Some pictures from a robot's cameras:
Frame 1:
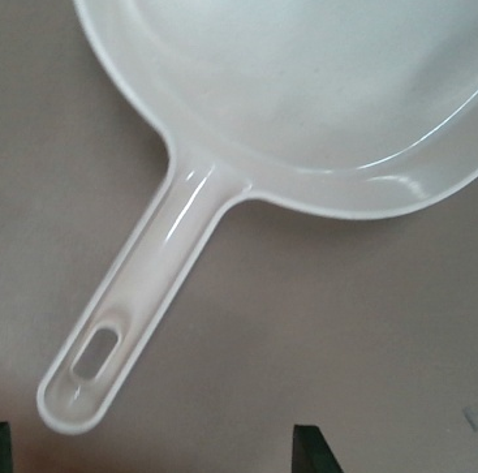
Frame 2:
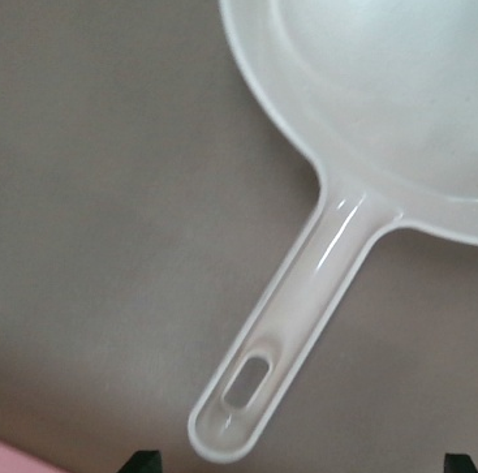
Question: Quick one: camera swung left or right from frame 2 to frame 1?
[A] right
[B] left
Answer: [A] right

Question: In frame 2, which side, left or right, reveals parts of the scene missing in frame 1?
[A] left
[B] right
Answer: [A] left

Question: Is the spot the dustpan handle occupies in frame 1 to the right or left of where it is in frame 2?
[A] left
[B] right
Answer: [A] left

